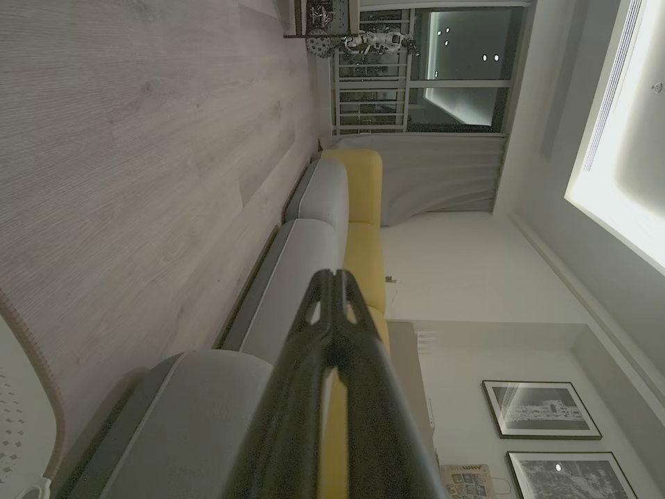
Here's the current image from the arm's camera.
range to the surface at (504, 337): 8.5 feet
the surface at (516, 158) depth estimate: 12.5 feet
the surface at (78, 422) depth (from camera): 1.9 feet
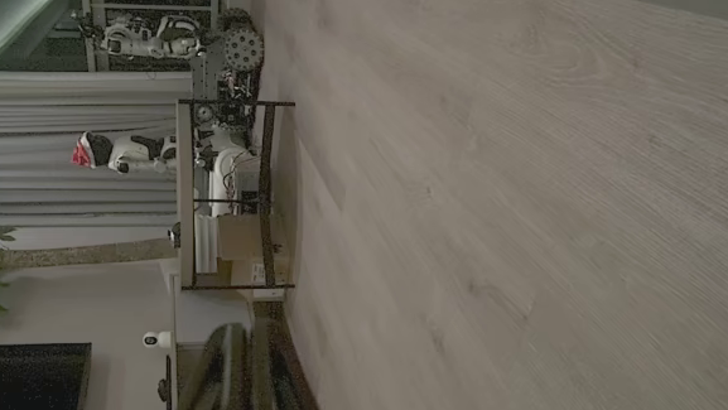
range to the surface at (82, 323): 9.3 feet
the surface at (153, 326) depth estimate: 9.4 feet
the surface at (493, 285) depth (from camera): 3.3 feet
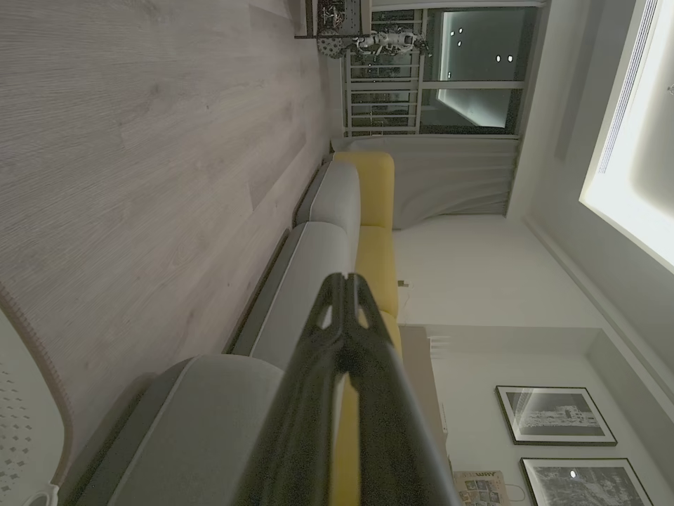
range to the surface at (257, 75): 4.6 feet
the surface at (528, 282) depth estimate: 9.8 feet
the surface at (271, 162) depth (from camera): 5.3 feet
